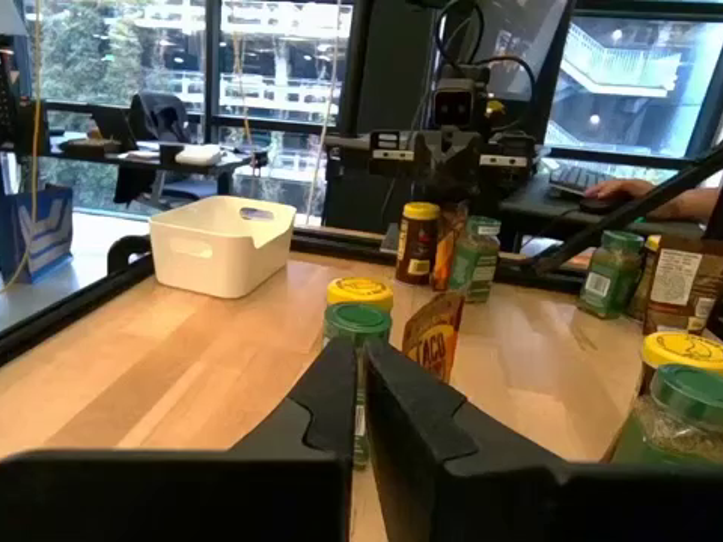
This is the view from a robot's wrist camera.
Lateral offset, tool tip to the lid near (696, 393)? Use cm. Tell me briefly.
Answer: 20.1 centimeters right, approximately.
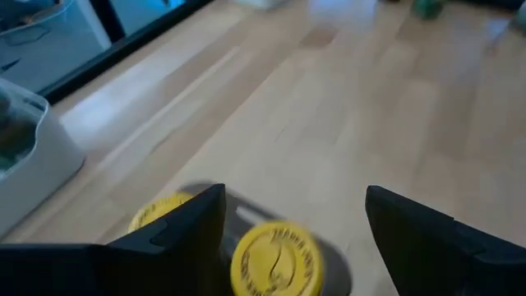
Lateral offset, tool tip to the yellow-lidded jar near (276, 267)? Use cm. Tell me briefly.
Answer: 0.4 centimeters left, approximately.
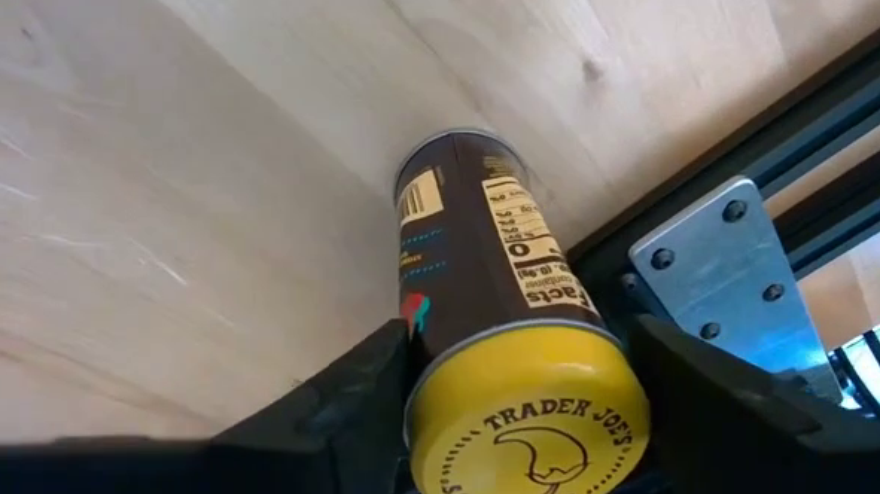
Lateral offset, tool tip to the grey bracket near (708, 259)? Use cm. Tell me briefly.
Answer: 8.4 centimeters right, approximately.
